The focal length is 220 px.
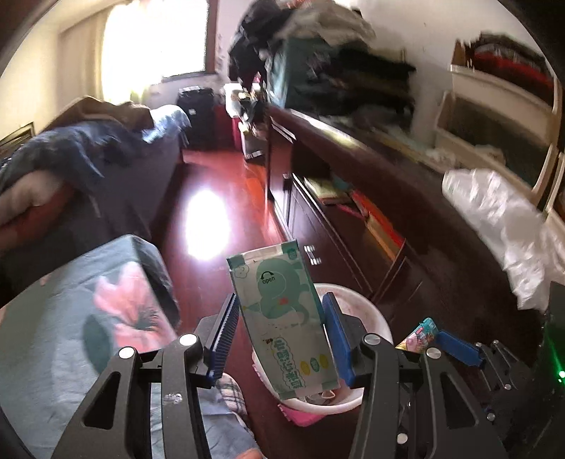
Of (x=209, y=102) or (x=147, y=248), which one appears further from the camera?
(x=209, y=102)

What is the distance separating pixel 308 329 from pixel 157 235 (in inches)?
48.34

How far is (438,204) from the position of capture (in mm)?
243

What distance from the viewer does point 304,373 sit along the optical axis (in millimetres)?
105

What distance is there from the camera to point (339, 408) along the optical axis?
0.216m

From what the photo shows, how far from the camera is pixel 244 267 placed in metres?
0.123

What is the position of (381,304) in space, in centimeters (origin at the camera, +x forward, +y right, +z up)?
(41.1, 21.7, -13.2)

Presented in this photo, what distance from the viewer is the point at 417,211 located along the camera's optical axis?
28.7 centimetres

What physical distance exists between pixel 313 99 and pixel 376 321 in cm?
61.9

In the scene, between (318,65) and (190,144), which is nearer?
(318,65)

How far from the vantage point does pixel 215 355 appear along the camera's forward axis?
0.074 m

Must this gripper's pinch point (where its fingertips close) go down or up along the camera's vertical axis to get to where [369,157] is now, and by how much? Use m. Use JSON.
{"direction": "up", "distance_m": 0.203}

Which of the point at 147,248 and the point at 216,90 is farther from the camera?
the point at 216,90

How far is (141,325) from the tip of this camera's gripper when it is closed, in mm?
197

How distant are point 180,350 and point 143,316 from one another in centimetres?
20.9

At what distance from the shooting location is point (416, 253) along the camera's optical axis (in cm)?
30.5

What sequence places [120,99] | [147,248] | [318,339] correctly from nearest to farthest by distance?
[318,339], [147,248], [120,99]

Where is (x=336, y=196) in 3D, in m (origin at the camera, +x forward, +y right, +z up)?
(0.746, 0.205, 0.167)

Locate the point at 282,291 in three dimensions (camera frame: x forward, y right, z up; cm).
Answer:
(11.7, 0.2, -2.7)

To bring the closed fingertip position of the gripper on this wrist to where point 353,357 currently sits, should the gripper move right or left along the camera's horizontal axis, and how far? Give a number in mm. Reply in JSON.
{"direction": "right", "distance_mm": 29}

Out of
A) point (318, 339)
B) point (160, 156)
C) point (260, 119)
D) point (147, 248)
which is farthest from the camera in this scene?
point (260, 119)

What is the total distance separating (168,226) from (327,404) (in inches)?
47.20

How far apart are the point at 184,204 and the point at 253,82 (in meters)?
1.040

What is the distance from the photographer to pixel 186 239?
43.47 inches

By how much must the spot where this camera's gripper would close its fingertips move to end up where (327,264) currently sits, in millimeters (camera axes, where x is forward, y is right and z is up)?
(546, 153, -34)

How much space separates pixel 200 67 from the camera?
2.001 meters

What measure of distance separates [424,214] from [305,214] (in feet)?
1.802
